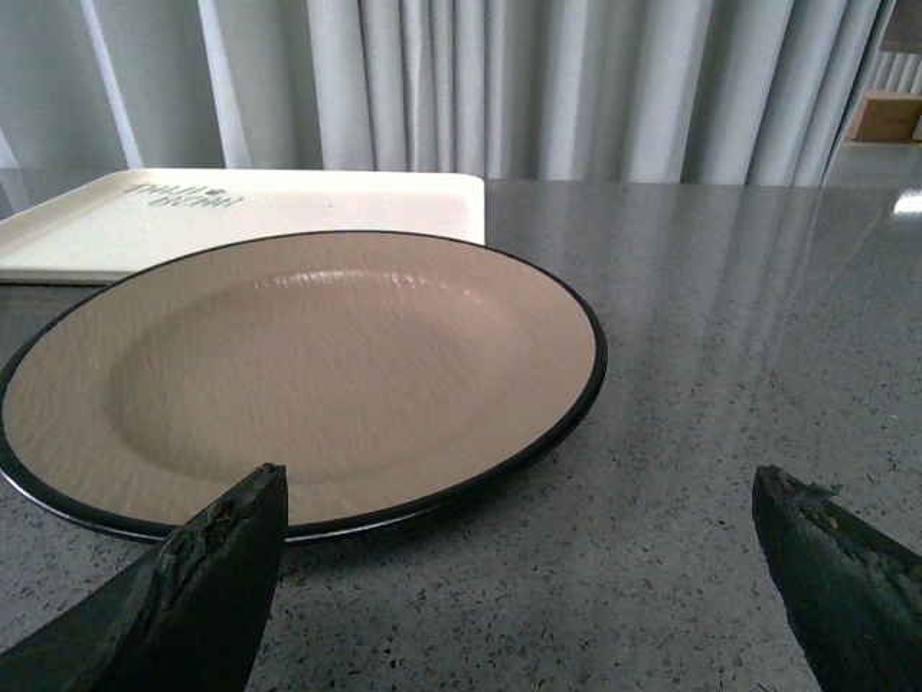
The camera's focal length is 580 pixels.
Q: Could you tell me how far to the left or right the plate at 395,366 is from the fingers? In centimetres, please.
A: left: 3.9
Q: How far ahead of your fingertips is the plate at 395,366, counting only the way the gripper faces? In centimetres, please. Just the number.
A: 14.7
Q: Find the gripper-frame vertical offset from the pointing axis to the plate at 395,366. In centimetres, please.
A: down: 6.6
